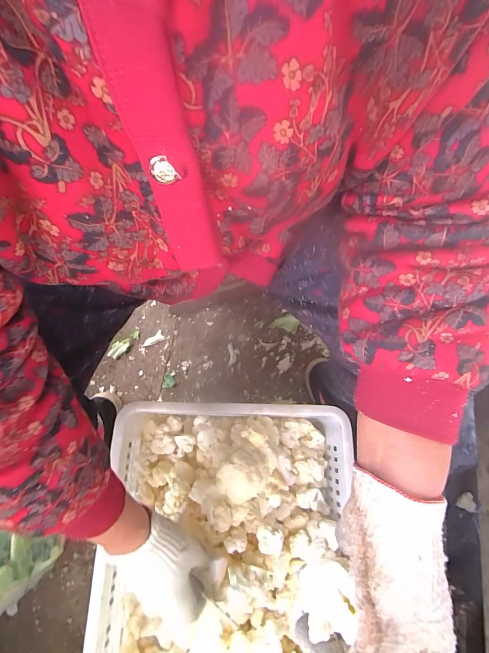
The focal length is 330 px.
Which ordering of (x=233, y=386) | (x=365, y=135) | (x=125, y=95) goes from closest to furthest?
1. (x=125, y=95)
2. (x=365, y=135)
3. (x=233, y=386)

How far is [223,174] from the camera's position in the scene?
0.603 ft

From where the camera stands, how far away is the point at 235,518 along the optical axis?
480 mm

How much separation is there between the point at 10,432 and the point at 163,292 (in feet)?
0.628

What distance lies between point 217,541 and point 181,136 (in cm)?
51.1

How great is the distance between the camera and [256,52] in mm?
151

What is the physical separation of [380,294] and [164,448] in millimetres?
439

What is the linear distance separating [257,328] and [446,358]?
1.977 feet

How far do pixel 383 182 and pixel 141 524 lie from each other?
386 mm

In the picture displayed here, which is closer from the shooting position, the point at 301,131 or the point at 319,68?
the point at 319,68

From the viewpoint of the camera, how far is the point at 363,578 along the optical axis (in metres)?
0.218

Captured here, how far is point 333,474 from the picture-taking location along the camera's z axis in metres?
0.546

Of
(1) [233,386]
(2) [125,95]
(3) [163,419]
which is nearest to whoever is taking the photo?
(2) [125,95]

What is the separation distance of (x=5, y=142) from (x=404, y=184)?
0.739ft

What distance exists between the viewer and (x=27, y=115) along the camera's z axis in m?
0.141

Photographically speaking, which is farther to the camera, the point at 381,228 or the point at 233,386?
the point at 233,386

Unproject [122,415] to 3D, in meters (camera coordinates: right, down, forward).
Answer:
(-0.182, 0.132, 0.496)

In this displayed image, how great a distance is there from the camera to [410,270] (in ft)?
0.798

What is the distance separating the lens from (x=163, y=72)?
0.439ft

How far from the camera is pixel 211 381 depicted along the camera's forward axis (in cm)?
78.3

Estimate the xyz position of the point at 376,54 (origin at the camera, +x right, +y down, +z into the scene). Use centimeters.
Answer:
(6.3, -13.0, 16.1)

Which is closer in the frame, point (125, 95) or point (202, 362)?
point (125, 95)

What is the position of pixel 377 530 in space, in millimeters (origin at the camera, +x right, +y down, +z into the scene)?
(89, 137, 224)
